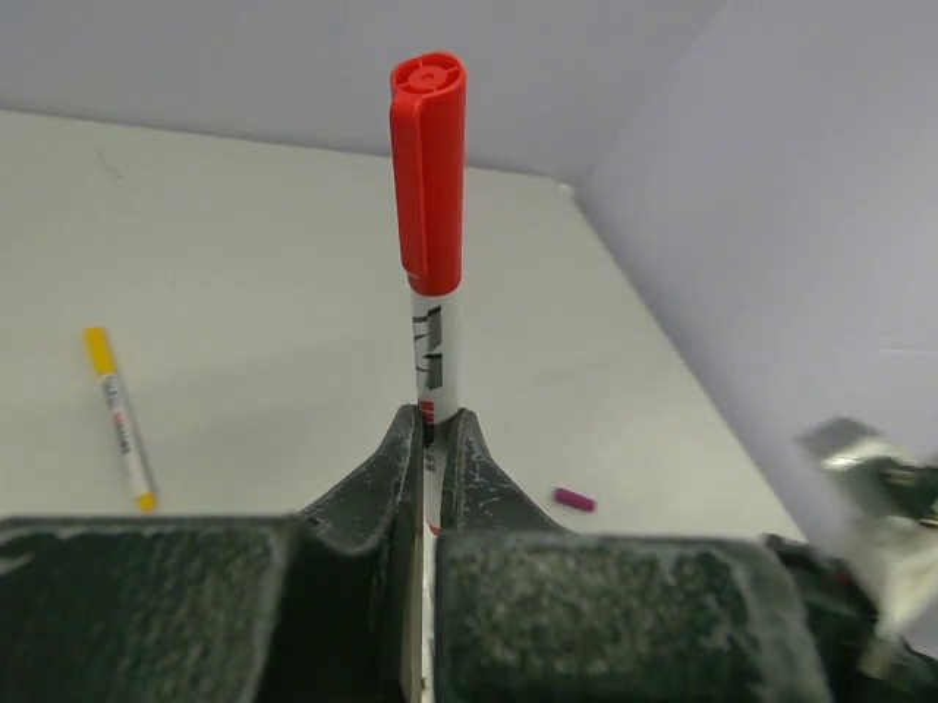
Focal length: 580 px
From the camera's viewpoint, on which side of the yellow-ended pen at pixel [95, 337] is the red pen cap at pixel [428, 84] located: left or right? right
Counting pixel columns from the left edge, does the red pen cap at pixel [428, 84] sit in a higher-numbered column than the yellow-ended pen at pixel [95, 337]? yes
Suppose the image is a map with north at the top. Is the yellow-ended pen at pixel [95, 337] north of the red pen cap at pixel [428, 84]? no
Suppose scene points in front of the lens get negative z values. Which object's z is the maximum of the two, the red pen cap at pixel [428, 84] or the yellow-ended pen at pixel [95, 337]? the red pen cap
